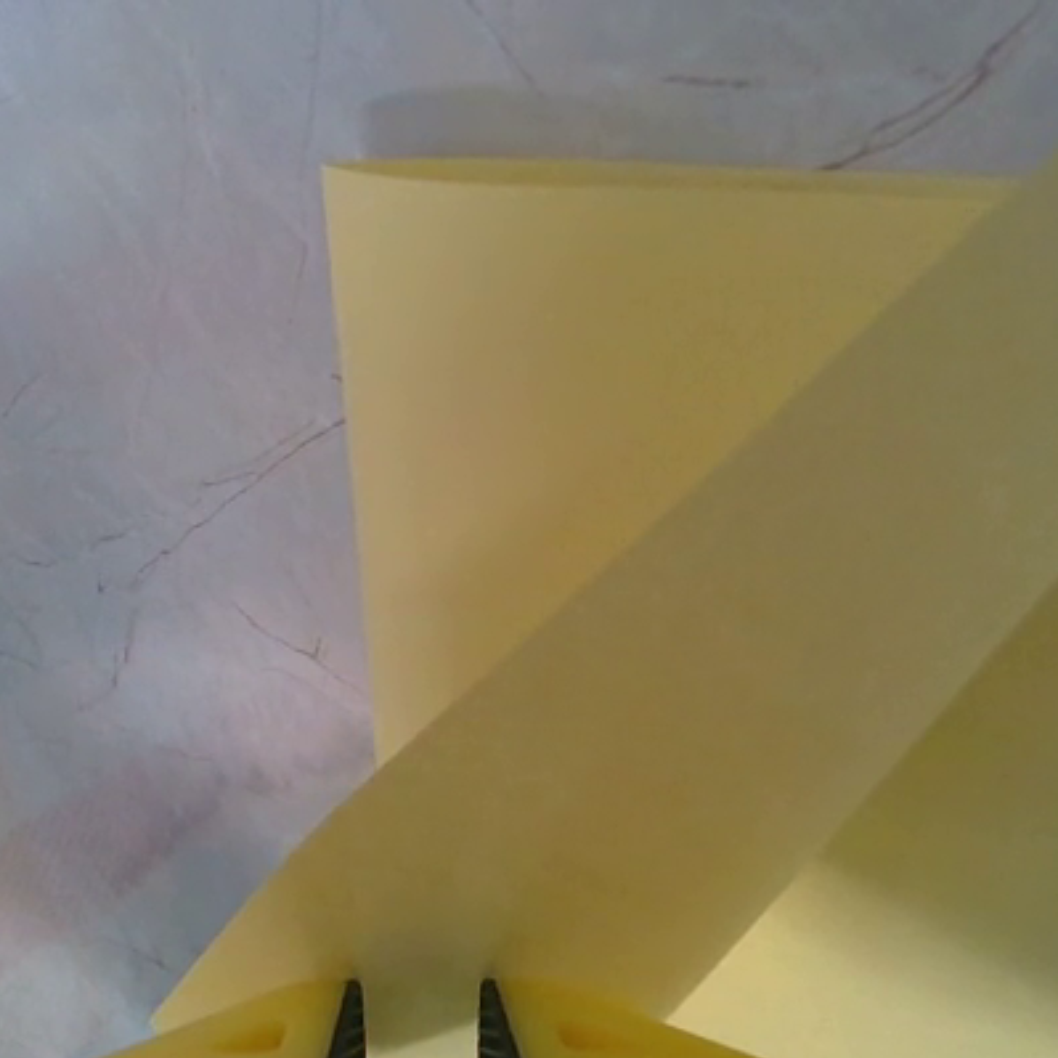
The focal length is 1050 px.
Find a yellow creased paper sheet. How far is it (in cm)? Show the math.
Pixel: (608, 807)
Endpoints: (650, 173), (782, 885)
Span in the image = √((782 − 650)² + (885 − 173)²) = 724 px
True span ≈ 6.2 cm
Depth = focal length × true span ÷ span in the image = 1050 × 6.2 ÷ 724 = 9.0 cm
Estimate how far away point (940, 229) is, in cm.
6.9
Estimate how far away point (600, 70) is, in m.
0.081
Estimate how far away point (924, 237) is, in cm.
7.0
